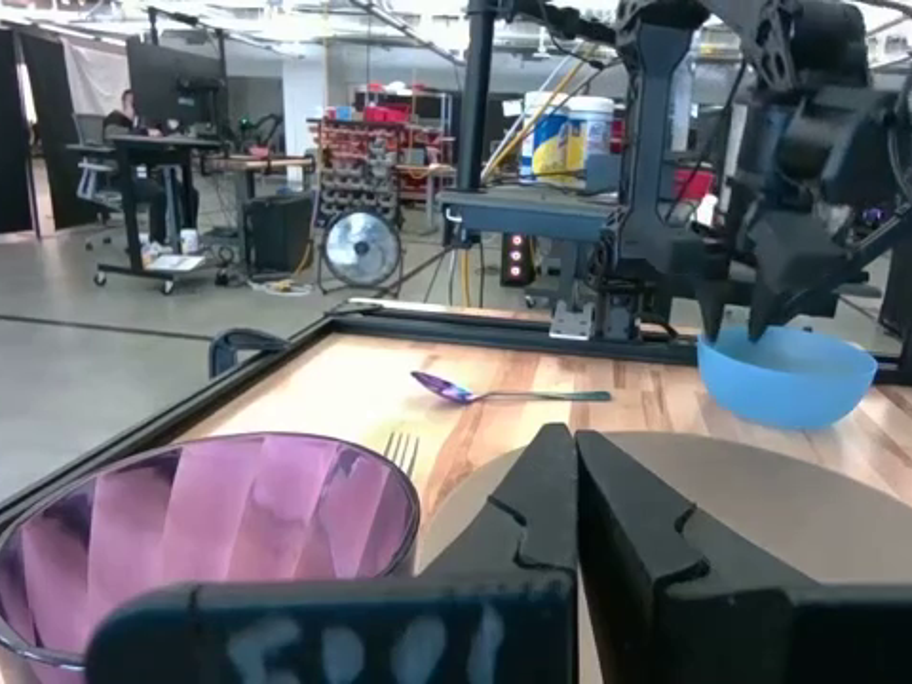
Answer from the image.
After going 20cm forward, am I still short of the translucent purple utensil at <470, 398>? True or false? -> true
Looking at the image, is the translucent purple utensil at <470, 398> situated on the gripper's left or right? -> left
